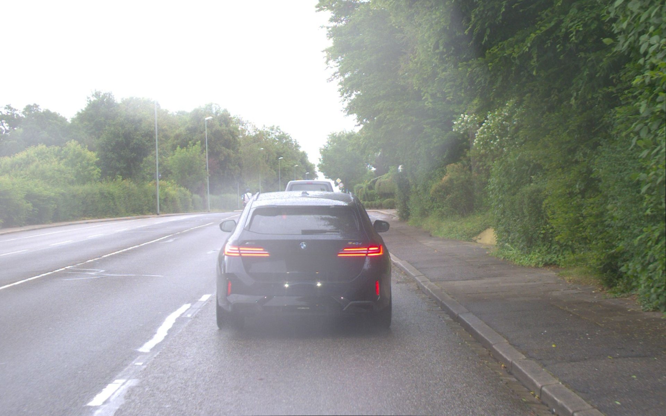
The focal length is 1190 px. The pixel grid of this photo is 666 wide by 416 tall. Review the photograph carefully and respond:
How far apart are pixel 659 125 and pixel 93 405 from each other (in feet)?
20.1

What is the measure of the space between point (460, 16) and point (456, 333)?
3.66 m

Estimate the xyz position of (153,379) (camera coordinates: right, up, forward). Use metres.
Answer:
(-1.45, -1.43, 9.74)

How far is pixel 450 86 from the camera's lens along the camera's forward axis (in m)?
17.1

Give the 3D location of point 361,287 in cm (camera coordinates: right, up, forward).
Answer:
(31, -82, 1174)

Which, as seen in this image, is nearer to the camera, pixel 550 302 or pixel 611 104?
pixel 611 104

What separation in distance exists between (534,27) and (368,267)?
3.91 m

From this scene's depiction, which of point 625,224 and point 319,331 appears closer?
point 319,331

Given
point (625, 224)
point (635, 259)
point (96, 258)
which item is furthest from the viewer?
point (96, 258)

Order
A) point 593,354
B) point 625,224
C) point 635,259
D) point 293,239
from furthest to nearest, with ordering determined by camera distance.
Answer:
1. point 635,259
2. point 625,224
3. point 293,239
4. point 593,354

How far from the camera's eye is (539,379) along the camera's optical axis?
9.23 m

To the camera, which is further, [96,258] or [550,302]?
[96,258]

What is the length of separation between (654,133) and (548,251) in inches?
389

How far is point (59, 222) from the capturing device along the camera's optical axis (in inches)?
2713

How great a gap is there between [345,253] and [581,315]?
3077 mm

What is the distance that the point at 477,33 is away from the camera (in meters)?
14.2

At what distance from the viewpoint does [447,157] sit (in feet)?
124

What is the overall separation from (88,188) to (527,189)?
195 ft

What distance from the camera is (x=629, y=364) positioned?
9.42 meters

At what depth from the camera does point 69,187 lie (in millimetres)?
69870

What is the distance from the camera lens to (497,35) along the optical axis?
15.6m

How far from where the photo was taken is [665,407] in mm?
7607

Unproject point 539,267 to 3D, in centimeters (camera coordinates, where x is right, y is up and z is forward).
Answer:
(364, -110, 2070)
